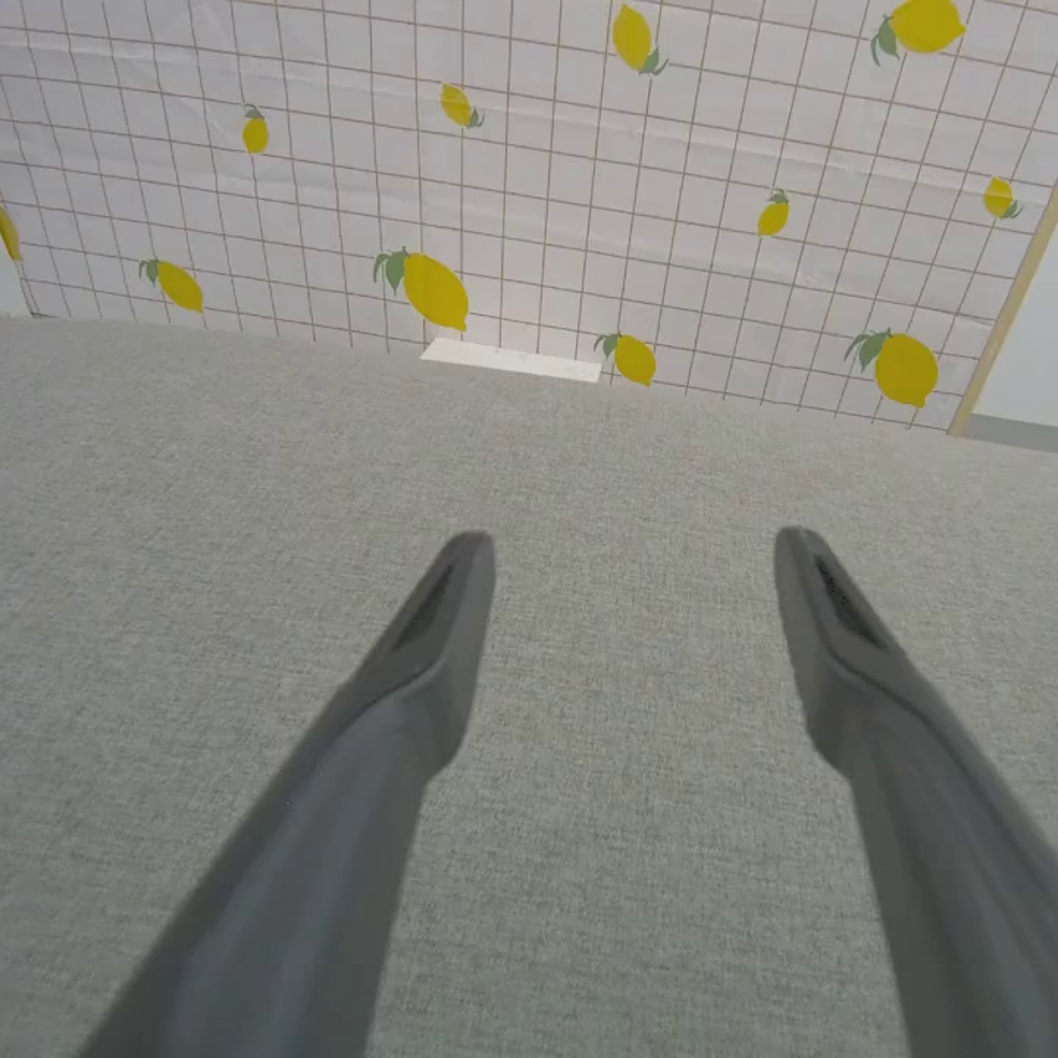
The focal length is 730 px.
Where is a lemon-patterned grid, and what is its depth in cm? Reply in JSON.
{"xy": [732, 185], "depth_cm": 80.3}
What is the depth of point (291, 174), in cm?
85.1
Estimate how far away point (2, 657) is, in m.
0.216
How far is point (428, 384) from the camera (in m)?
0.381
